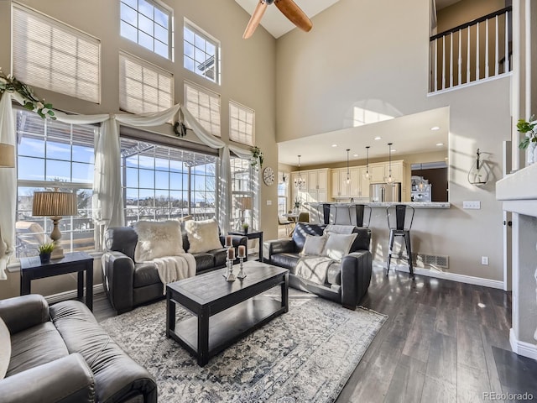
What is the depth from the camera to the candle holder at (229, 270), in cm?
227.1
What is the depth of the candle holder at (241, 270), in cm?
234.0
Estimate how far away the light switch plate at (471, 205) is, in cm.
348.2
